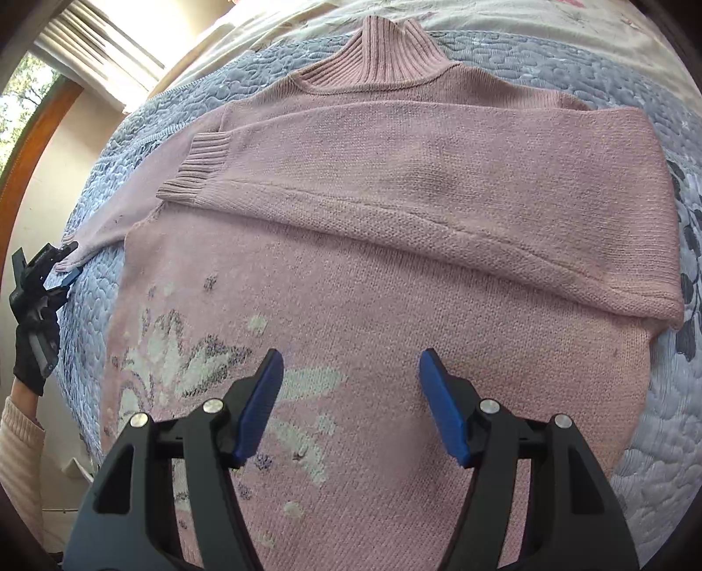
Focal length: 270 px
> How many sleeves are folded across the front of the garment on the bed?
One sleeve
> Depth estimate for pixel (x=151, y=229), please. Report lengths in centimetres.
~22.4 centimetres
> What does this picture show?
A pink turtleneck sweater lies partly folded on a light blue quilted bed cover, with black and blue gripper jaws in front of it and a gloved hand holding another gripper at the left.
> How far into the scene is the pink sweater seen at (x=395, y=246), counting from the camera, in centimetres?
~14.4 centimetres
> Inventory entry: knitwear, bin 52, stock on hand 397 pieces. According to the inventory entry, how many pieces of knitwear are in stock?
The entry lists 397 pieces in stock.
